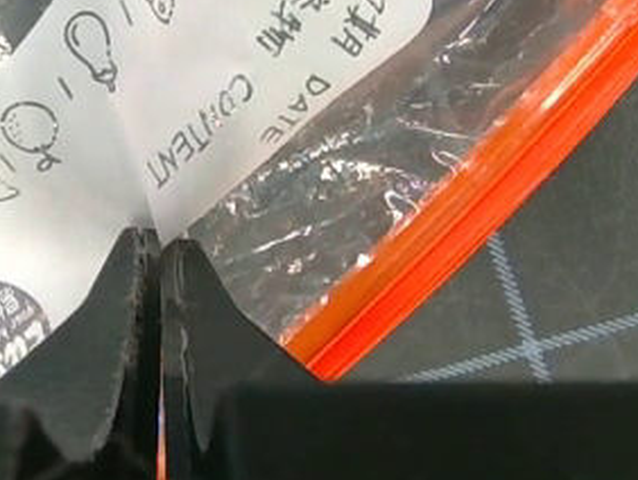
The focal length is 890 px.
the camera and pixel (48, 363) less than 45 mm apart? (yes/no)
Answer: No.
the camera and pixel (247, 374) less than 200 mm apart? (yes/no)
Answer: Yes.
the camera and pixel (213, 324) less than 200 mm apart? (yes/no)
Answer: Yes.
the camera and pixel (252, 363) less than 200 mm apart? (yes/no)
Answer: Yes.
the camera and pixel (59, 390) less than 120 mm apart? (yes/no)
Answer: Yes.
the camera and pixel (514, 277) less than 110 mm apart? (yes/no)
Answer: No.
